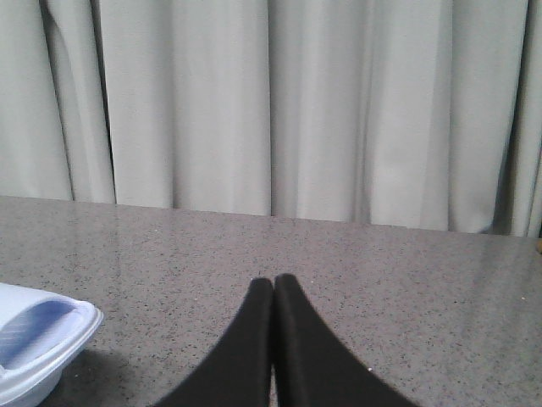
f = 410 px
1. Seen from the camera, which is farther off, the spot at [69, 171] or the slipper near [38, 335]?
I think the spot at [69, 171].
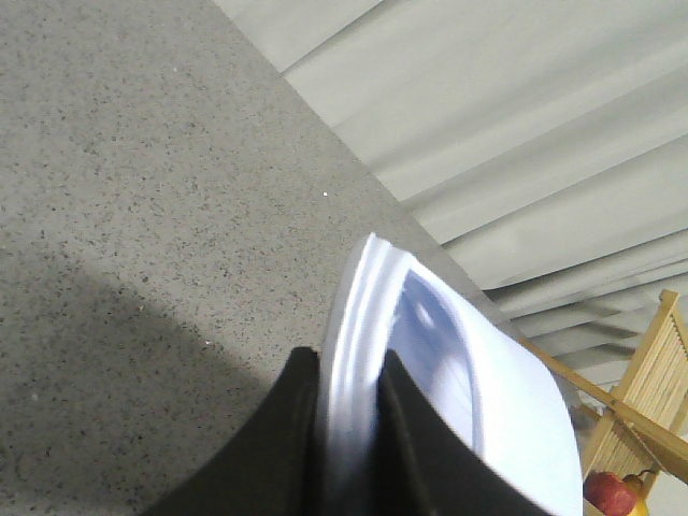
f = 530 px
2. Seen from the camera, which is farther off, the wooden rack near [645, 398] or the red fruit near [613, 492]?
I think the wooden rack.
